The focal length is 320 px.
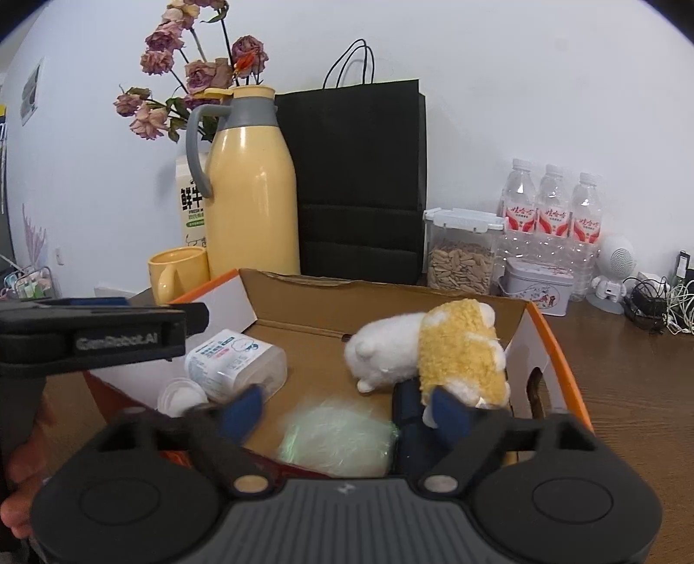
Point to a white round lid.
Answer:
(181, 397)

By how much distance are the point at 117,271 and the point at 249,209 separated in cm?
86.5

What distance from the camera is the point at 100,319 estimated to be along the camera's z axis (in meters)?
0.09

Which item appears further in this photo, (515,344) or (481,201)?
(481,201)

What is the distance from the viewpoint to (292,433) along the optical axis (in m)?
0.23

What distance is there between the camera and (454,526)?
44 millimetres

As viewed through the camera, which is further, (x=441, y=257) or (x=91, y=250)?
(x=91, y=250)

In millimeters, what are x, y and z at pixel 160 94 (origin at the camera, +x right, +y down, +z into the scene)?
(-502, -587, 606)

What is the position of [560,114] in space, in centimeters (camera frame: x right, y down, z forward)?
(37.0, -34.6, 38.9)

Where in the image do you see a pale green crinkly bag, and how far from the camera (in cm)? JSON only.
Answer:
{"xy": [342, 437], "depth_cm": 22.3}

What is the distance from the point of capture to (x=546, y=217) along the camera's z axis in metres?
0.44

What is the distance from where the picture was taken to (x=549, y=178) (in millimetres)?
434

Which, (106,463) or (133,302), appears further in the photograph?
(133,302)

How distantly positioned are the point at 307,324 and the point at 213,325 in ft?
0.35

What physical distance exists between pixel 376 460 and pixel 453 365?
0.08m

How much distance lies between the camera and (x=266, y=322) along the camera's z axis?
38.1 centimetres

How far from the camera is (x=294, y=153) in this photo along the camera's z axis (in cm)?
48.5

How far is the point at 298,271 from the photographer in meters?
0.48

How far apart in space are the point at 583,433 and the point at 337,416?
0.648ft
